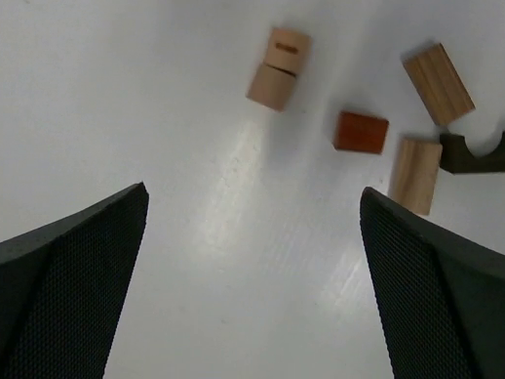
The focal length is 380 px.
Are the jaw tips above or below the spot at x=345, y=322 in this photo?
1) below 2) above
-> 2) above
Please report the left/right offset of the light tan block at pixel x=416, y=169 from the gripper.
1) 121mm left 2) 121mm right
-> 2) 121mm right
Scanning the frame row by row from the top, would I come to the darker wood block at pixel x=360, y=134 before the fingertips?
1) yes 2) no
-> 1) yes
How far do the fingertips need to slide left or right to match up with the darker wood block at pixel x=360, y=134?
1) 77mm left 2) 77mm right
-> 2) 77mm right
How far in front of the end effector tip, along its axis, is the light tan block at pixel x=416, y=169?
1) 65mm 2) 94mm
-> 2) 94mm
